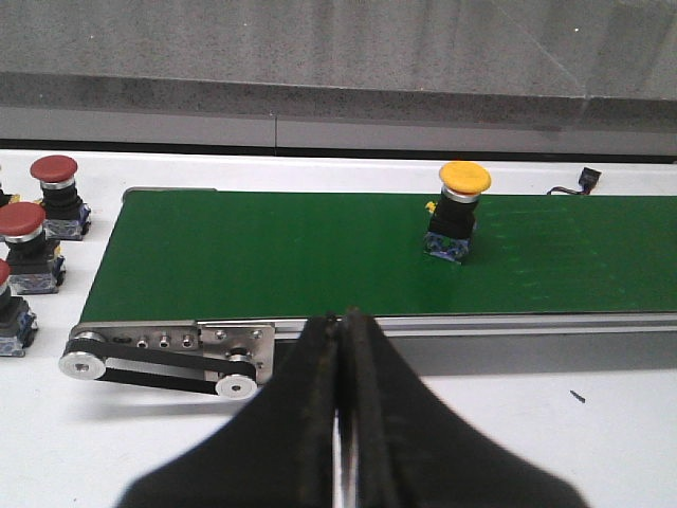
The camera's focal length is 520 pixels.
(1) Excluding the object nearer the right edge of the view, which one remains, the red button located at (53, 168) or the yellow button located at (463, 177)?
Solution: the red button
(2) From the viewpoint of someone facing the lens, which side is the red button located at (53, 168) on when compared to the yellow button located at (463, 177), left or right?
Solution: right
